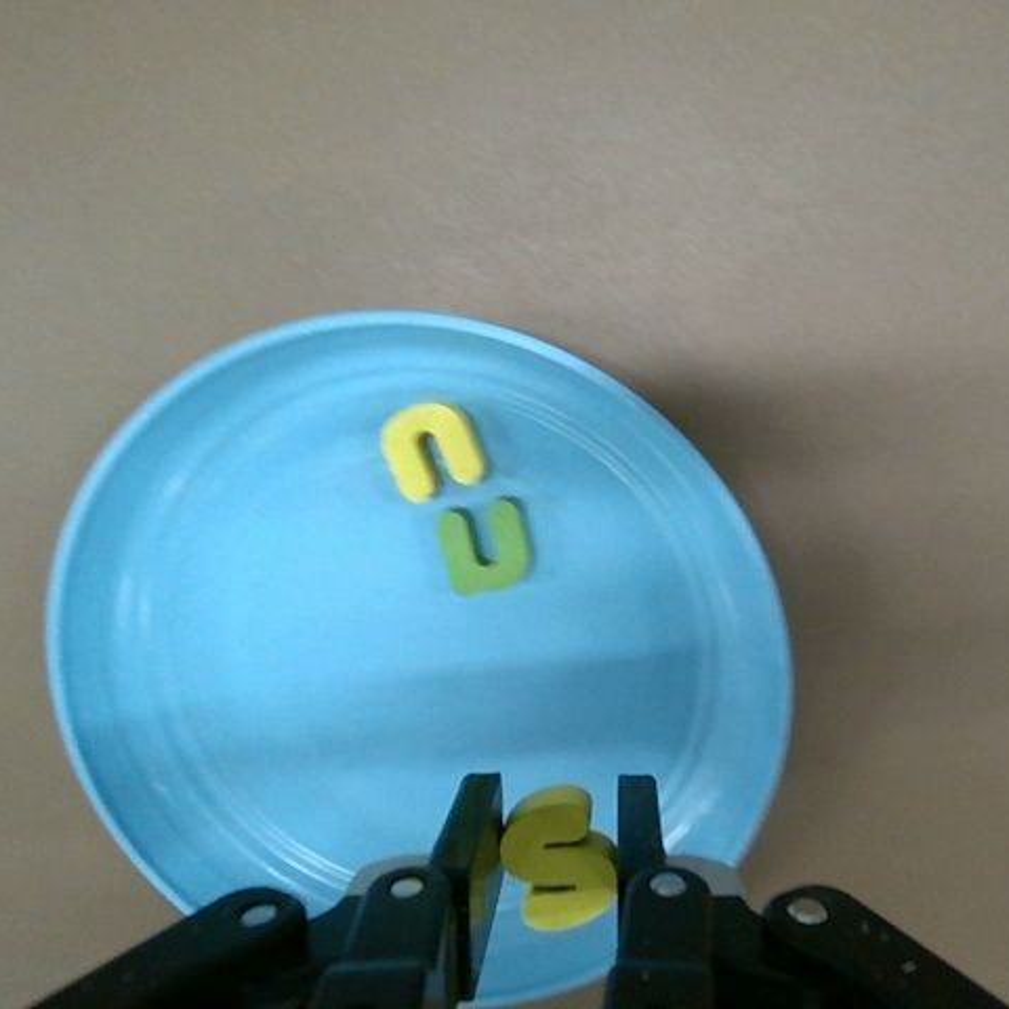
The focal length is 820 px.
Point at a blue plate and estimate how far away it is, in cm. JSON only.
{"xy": [280, 688], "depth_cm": 23.3}
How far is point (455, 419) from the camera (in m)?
0.21
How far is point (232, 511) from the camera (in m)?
0.22
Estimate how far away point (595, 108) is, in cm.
20.2
